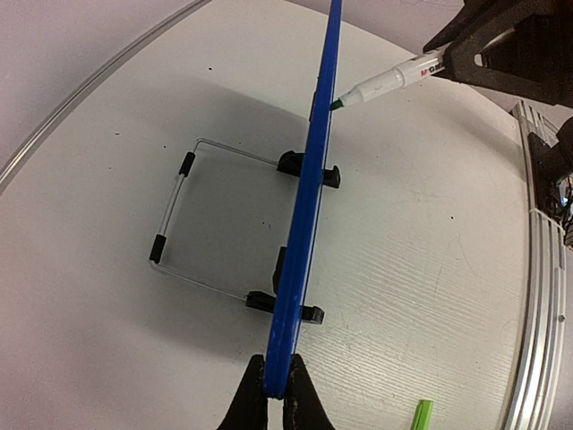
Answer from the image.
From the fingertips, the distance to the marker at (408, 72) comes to 12.4 cm.
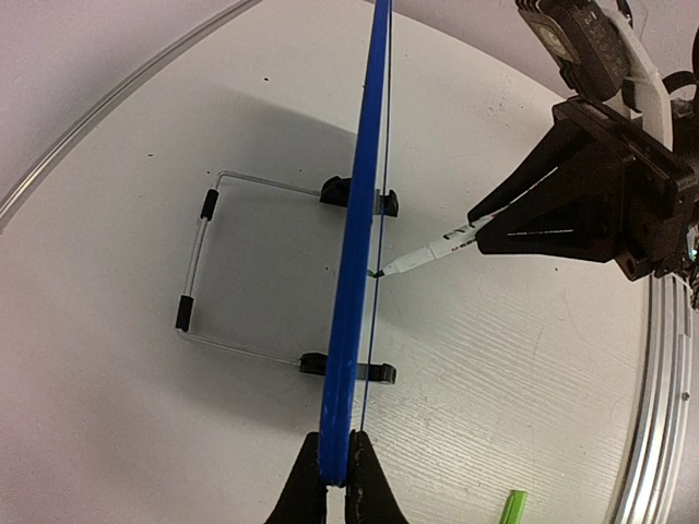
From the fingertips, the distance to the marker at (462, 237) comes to 12.7 cm.
